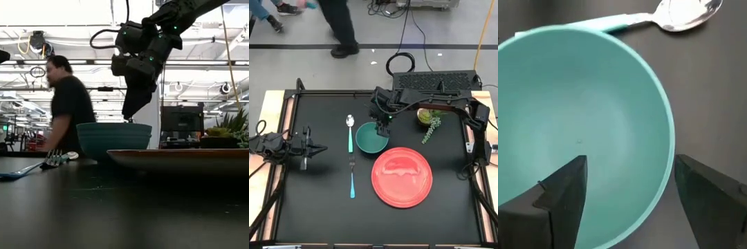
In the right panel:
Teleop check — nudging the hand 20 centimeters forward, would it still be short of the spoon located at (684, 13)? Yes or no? no
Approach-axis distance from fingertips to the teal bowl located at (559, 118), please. 4.0 inches
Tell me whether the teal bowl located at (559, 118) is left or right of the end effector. left
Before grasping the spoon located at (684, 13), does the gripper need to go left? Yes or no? no
